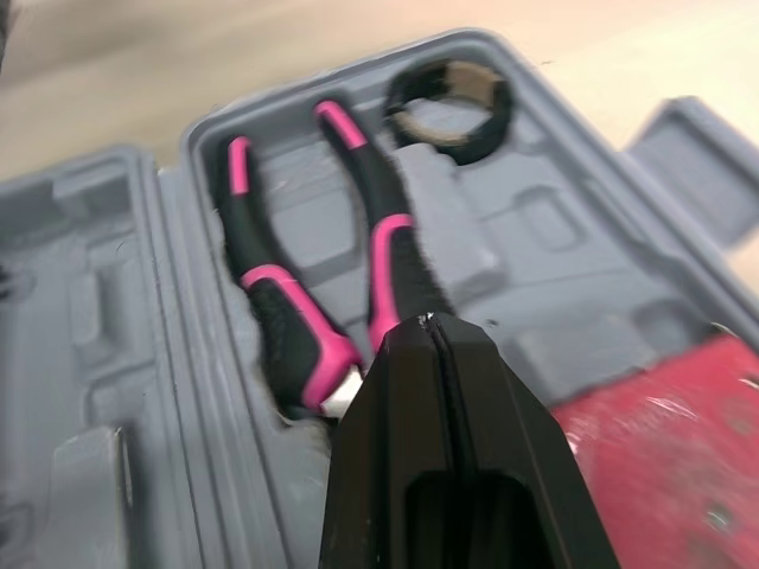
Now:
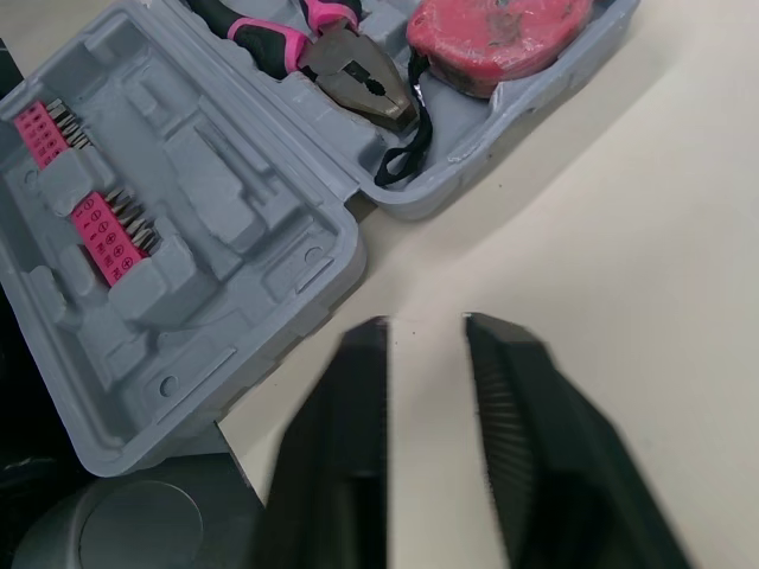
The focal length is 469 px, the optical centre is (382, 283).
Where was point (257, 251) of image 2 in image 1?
out of view
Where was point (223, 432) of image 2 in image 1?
out of view
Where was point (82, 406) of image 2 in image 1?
out of view
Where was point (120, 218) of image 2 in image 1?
out of view
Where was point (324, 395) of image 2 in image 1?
on the gripper
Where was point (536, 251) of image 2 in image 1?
out of view
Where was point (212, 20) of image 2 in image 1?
[234, 237]
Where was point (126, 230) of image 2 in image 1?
out of view
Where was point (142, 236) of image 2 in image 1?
out of view
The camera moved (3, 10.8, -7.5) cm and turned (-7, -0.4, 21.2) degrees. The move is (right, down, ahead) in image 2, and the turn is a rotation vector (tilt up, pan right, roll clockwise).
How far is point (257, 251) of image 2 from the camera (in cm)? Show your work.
Match in image 1: out of view, so can't triangulate
Depth: about 17.0 cm
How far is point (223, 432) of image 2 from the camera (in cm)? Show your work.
Match in image 1: out of view, so can't triangulate
Depth: about 16.0 cm
